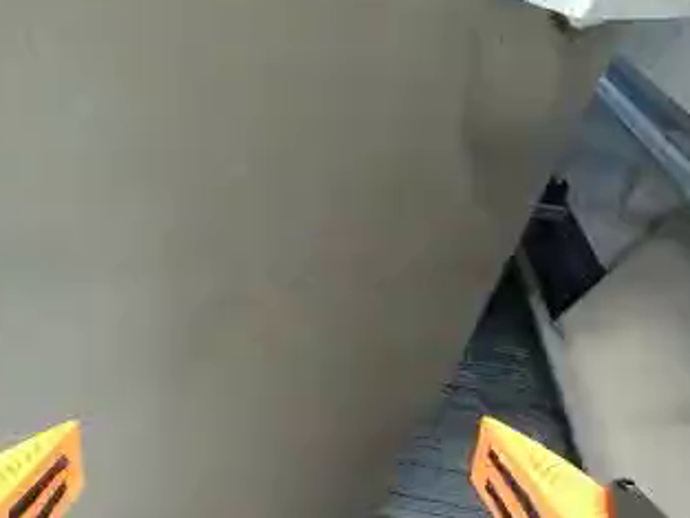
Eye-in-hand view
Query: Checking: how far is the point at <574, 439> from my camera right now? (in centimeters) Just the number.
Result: 134.4
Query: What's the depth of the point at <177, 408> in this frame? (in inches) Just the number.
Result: 17.5
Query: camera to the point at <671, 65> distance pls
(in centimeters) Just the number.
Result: 128.9
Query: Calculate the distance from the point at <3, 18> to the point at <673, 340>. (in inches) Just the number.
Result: 54.3
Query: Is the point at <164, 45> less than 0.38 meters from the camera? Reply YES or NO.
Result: YES
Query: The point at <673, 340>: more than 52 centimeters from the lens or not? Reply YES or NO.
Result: YES
